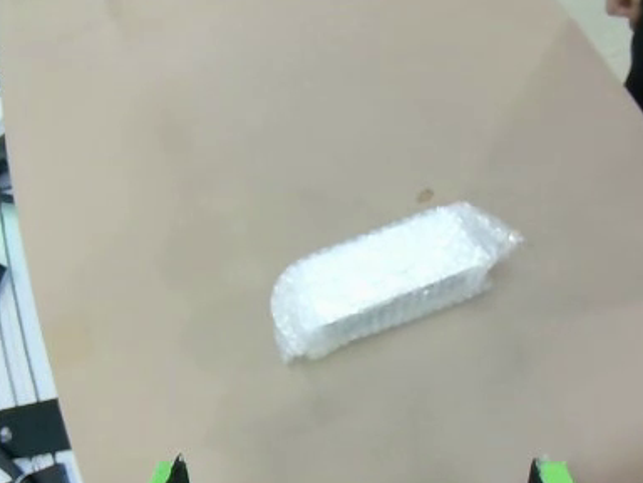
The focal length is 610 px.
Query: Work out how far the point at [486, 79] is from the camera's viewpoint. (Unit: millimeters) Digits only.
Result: 557
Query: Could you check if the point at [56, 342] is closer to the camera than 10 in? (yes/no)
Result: no
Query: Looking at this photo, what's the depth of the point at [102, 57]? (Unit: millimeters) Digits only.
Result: 613
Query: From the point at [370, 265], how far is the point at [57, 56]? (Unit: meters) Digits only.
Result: 0.454
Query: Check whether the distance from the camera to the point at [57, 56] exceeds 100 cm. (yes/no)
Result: no
